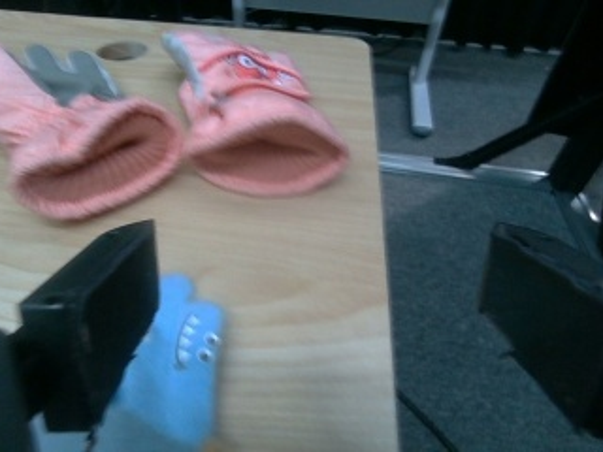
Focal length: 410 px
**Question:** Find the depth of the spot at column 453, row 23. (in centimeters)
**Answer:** about 191.8 cm

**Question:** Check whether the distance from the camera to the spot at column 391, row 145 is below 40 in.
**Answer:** nope

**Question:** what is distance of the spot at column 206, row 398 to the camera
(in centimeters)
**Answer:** about 15.7 cm

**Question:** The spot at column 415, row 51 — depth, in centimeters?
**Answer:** about 195.7 cm

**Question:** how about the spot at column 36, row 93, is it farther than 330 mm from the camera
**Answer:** nope

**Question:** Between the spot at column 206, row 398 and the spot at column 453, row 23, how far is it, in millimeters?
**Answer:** about 2154 mm

